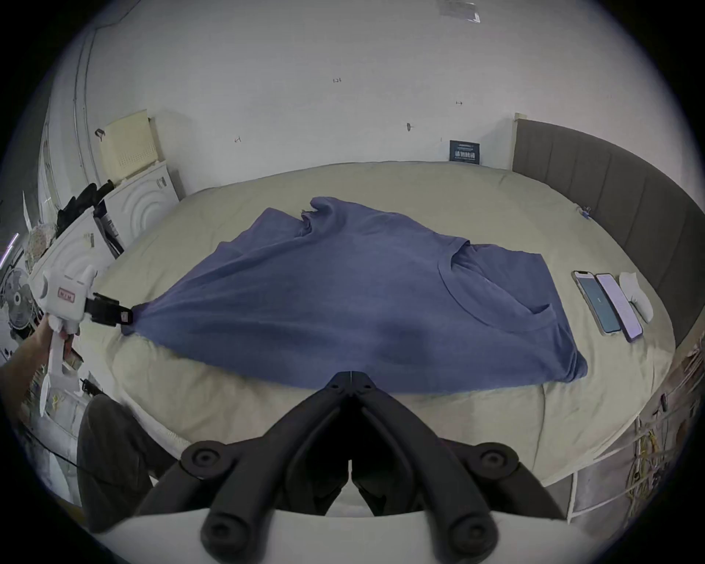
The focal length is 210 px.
For my depth test, please say which of the point at x=438, y=423 and the point at x=224, y=198 is the farther object. Answer: The point at x=224, y=198
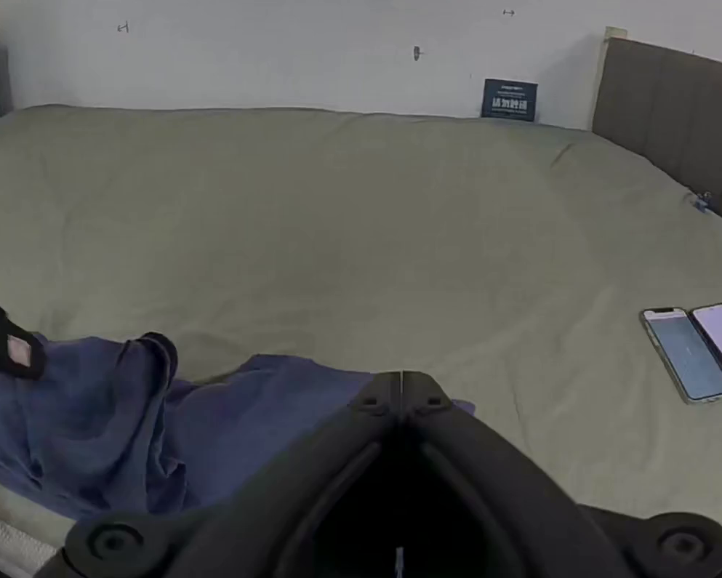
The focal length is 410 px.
For my depth test, please say which of the point at x=660, y=19 and the point at x=438, y=404 is the farther object. Answer: The point at x=660, y=19
